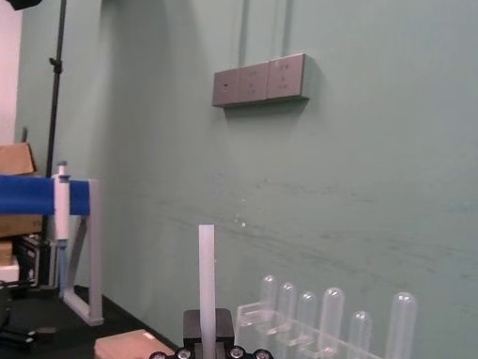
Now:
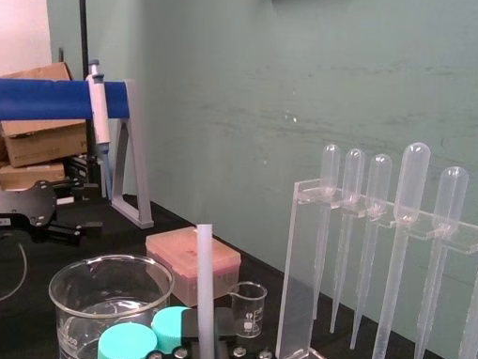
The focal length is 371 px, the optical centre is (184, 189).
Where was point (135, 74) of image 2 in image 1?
[98, 165]
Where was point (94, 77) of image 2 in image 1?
[60, 177]
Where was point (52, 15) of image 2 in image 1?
[21, 97]
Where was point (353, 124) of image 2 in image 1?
[294, 234]
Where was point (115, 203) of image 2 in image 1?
[66, 297]
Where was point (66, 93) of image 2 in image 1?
[31, 189]
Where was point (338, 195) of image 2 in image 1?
[275, 319]
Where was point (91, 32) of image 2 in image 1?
[58, 118]
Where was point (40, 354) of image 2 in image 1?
out of view
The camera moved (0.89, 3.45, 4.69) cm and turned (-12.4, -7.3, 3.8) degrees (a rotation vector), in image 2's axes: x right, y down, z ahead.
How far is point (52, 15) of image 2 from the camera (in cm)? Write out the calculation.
In image 1: (21, 97)
Lens distortion: small
With the camera's turn undone = (21, 97) rotated by (12.4, 7.3, -3.8) degrees = (56, 23)
Disparity in y = 23 − 15 = 8 px, too small to triangulate
Estimated depth ≈ 234.9 cm
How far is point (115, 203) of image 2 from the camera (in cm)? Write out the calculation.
In image 1: (66, 297)
Lens distortion: small
With the camera's turn undone = (66, 297) rotated by (12.4, 7.3, -3.8) degrees = (124, 217)
Disparity in y = 217 − 203 = 14 px
Pixels from centre = 217 − 189 = 28 px
Depth = (focal length × move down − pixels from centre × move ahead) ÷ disparity = (371 × 3.45 − 28 × 4.69) ÷ 14 = (1279.95 − 131.32) ÷ 14 = 1148.63 ÷ 14 = 82.0 cm
